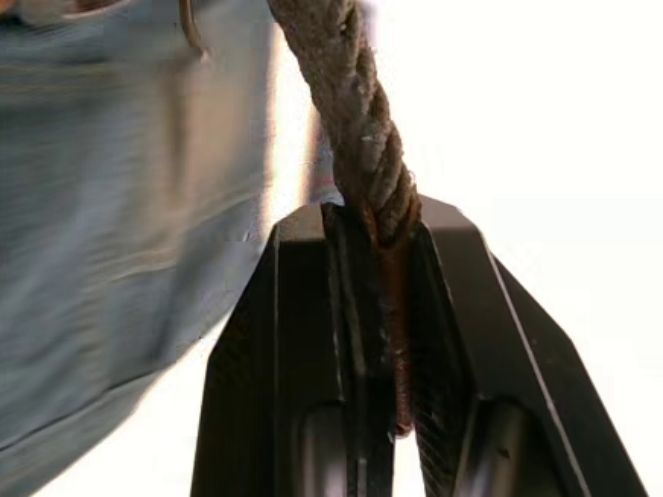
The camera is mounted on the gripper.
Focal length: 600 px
Query: What is the depth separation between pixel x=347, y=332 and pixel x=35, y=198, the farther of the two? No need to be exact.
Result: About 12 cm.
Query: Could you estimate how far pixel x=473, y=242 is from the camera? No need to be exact.
Result: About 7 cm.
Query: How much more distant than pixel x=464, y=443 is pixel x=3, y=60? No need to be exact.
Result: About 12 cm.
Query: What distance is there between pixel x=464, y=443 and pixel x=35, y=198? No need to be exact.
Result: About 17 cm.
Query: What depth does the camera see pixel x=43, y=221 at? No need to be exact.
Result: About 19 cm.
Query: Checking: how far is pixel x=155, y=85 from my camera right now? No need to be exact.
Result: About 26 cm.
Query: Could you work out the distance between pixel x=473, y=242 and pixel x=347, y=332? No need to be exact.
Result: About 2 cm.
